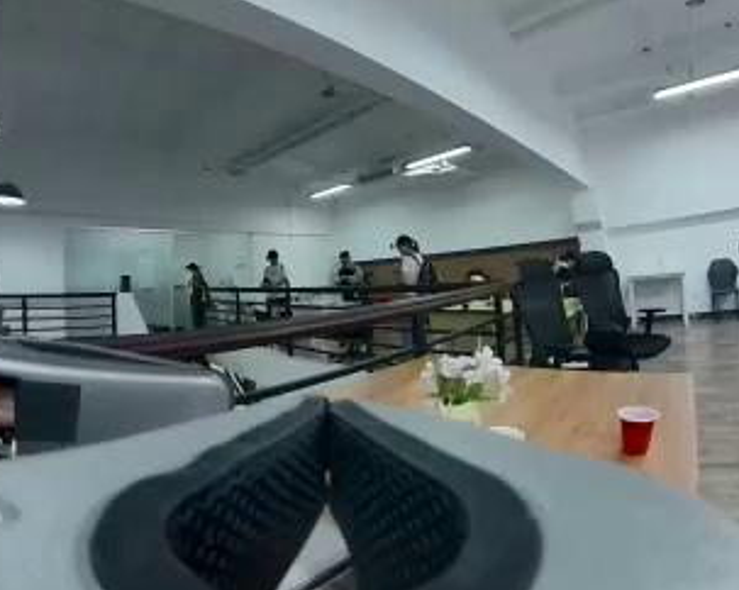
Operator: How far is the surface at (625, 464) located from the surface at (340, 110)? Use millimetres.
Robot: about 4939 mm
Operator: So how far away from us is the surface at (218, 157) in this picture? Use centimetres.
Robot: about 595.2 cm
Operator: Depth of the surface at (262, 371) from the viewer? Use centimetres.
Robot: about 476.9 cm
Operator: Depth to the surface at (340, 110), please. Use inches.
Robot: about 180.4 in
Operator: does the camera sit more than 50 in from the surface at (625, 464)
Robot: no
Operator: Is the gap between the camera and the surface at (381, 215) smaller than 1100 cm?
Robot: yes
